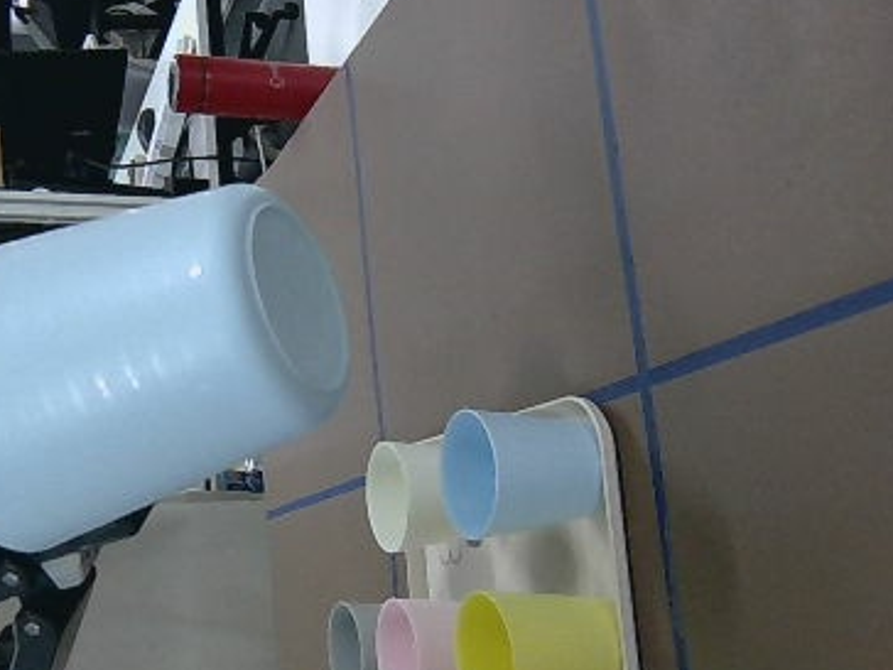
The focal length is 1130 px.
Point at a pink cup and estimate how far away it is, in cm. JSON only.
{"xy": [413, 639], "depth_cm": 76.9}
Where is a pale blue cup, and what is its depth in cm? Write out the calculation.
Pixel: (523, 472)
Opposite edges: (442, 474), (602, 474)
Span in the image = 602 - 442 = 160 px
Actual span ≈ 9.4 cm
Distance from the camera = focal length * actual span / span in the image = 1130 * 9.4 / 160 = 66.4 cm
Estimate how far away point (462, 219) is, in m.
0.86
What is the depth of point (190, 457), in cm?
25.9
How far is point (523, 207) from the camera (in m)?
0.77
